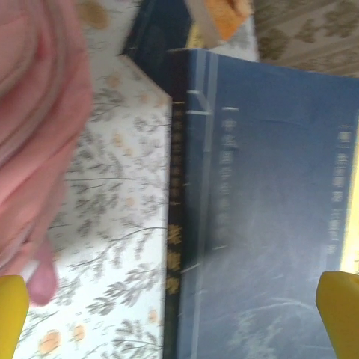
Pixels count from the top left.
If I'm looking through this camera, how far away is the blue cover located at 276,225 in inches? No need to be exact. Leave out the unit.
4

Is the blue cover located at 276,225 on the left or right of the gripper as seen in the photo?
right

